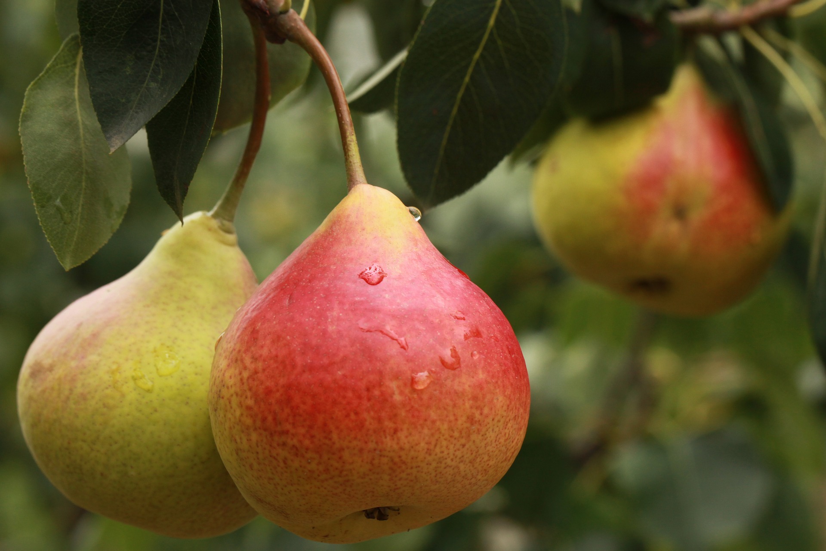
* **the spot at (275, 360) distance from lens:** 10.7 inches
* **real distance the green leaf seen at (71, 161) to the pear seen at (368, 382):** 4.3 inches
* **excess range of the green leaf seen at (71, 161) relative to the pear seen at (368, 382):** 2.0 inches
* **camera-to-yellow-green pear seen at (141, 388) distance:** 11.9 inches
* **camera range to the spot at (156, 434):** 11.9 inches
